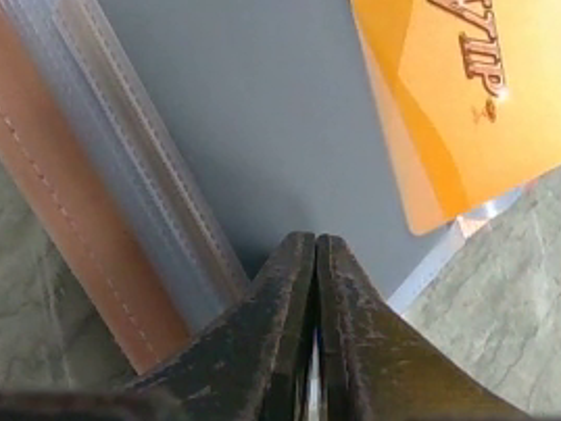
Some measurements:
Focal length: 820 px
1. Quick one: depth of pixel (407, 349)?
3.7 inches
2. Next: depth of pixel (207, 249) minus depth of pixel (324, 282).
0.9 inches
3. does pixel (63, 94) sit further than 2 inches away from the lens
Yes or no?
Yes
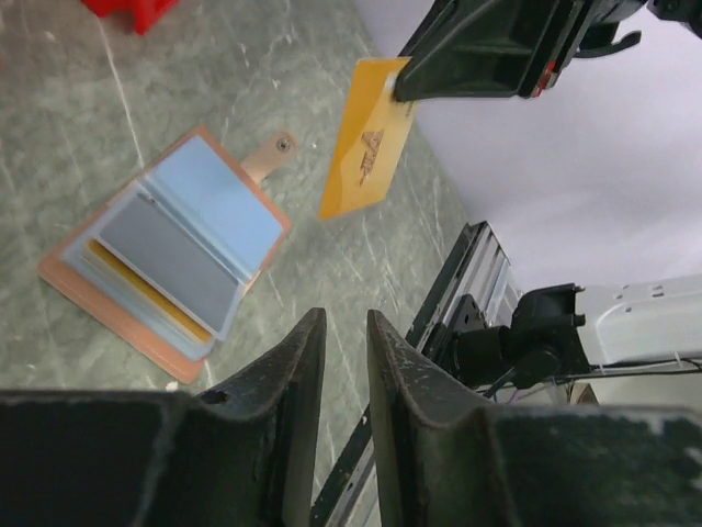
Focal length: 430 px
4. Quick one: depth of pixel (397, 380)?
3.2 inches
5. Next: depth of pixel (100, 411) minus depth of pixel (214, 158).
-11.1 inches
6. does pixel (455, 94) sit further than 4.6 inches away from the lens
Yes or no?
Yes
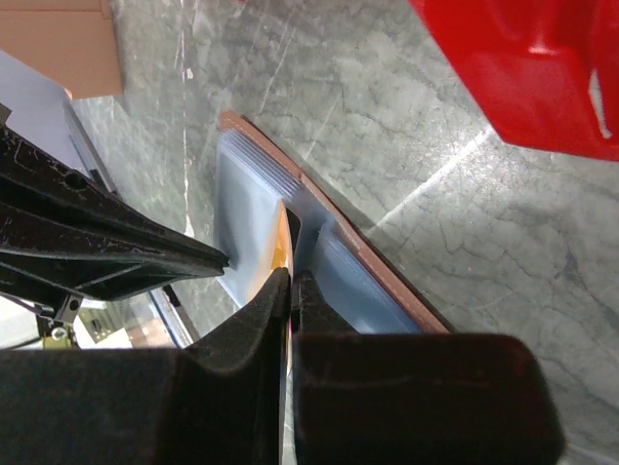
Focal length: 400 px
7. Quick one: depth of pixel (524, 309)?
4.0 inches
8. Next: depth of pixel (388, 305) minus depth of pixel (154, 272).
-3.0 inches
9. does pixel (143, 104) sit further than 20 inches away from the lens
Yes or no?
No
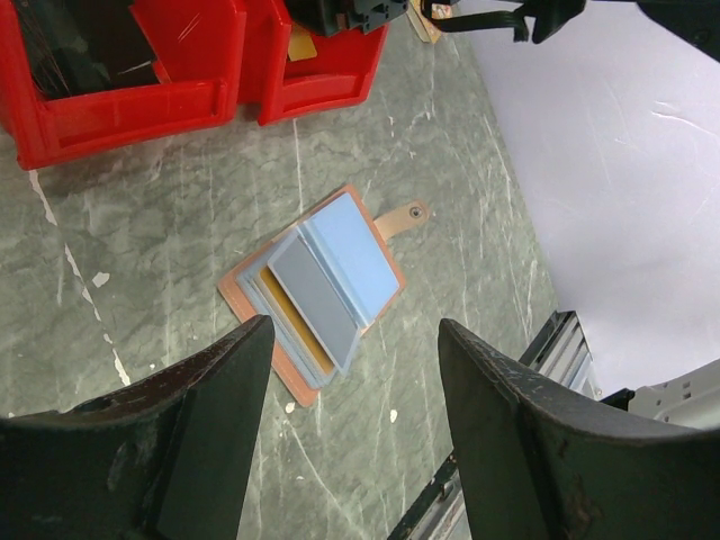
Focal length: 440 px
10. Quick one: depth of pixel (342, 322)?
12.6 inches
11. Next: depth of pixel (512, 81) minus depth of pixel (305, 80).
14.0 inches
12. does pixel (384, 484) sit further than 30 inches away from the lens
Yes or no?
No
